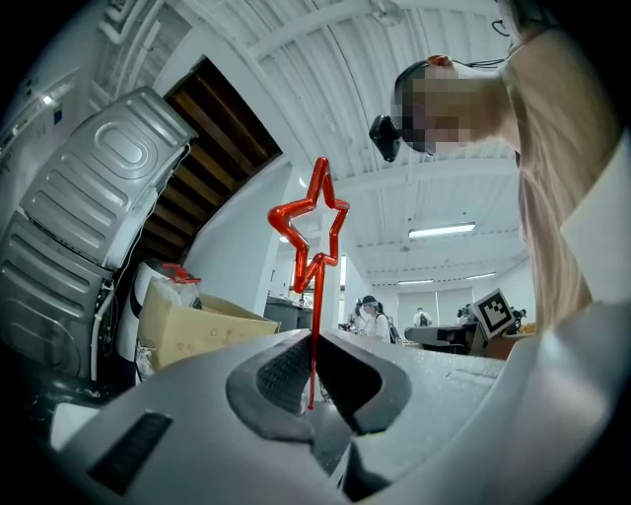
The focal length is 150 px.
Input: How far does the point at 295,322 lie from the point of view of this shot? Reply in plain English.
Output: The distance from the camera to the point at 295,322 is 1.455 m.
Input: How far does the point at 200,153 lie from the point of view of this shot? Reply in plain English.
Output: The distance from the camera to the point at 200,153 is 1.145 m.
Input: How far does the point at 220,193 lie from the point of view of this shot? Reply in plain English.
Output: The distance from the camera to the point at 220,193 is 1.575 m.
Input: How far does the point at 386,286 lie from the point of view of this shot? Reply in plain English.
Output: The distance from the camera to the point at 386,286 is 5.003 m.
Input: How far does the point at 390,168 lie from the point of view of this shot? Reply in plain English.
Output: The distance from the camera to the point at 390,168 is 1.599 m.
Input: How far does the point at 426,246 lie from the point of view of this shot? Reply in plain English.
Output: The distance from the camera to the point at 426,246 is 2.902 m.
